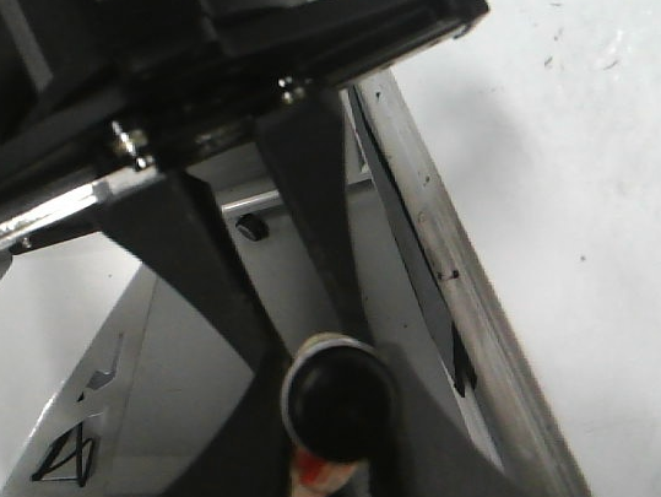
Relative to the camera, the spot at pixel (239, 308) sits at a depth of 14.1 cm.
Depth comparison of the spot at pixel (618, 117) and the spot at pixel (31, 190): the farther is the spot at pixel (618, 117).
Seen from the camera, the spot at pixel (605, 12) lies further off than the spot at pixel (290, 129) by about 7.2 cm.
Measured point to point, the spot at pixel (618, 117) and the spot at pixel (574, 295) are 6.2 cm apart.
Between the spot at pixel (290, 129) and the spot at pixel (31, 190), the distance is 6.3 cm.
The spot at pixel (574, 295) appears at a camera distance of 20.8 cm.
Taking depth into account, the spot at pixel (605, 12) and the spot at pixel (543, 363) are 12.6 cm apart.
